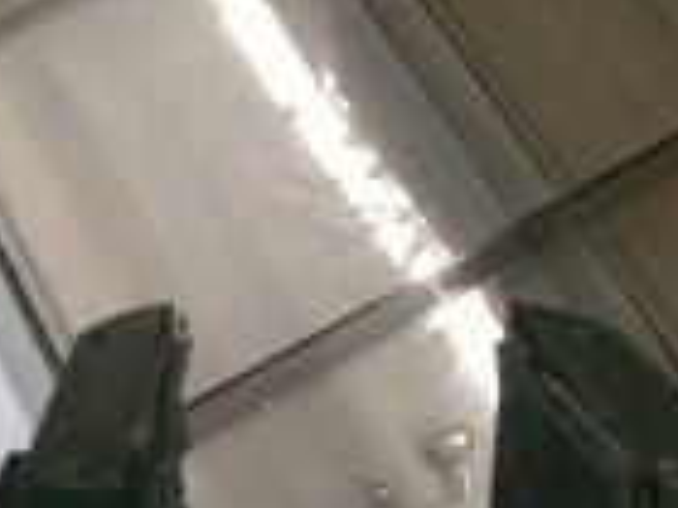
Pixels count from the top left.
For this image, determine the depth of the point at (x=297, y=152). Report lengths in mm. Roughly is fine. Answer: 159 millimeters.
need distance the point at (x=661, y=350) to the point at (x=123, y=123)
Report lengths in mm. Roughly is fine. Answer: 85 millimeters.
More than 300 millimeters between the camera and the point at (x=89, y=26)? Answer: No.
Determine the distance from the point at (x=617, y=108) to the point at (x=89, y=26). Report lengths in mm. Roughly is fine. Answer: 82 millimeters.
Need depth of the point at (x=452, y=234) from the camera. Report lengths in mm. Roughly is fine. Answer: 156 millimeters.
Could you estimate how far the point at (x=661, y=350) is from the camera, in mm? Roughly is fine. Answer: 152 millimeters.
